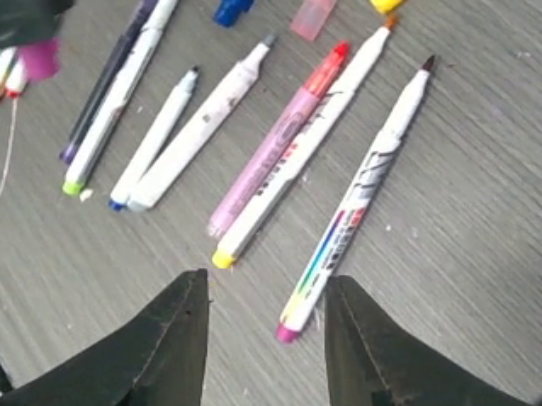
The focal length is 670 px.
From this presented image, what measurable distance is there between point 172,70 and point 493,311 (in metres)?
0.194

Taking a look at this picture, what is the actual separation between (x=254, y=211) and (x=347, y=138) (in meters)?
0.053

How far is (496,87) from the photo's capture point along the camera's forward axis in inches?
10.25

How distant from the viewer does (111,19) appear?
36.3 centimetres

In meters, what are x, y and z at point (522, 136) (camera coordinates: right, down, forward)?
(0.096, -0.025, 0.255)

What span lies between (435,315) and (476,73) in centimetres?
9.8

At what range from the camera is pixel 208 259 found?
0.323 metres

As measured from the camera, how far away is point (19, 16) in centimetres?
18.5

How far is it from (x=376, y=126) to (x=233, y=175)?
0.074m

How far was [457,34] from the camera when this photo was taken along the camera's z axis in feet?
0.882

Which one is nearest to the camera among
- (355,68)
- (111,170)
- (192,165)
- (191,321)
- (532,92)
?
(191,321)

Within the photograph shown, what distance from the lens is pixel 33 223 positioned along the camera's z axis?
385 millimetres

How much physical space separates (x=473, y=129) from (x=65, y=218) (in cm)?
22.6

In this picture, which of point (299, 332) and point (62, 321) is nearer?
point (299, 332)

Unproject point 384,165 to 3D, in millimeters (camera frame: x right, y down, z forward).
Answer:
(47, -15, 275)

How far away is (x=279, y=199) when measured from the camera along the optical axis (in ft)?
1.001

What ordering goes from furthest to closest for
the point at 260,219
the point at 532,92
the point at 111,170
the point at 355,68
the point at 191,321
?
the point at 111,170 → the point at 260,219 → the point at 355,68 → the point at 532,92 → the point at 191,321

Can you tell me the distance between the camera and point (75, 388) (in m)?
0.082

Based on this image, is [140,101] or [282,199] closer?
[282,199]

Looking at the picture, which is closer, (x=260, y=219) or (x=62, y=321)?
(x=260, y=219)

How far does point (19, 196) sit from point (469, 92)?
263 millimetres

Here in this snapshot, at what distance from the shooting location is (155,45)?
343 millimetres

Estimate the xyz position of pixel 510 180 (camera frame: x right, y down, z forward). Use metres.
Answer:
(0.092, -0.009, 0.256)
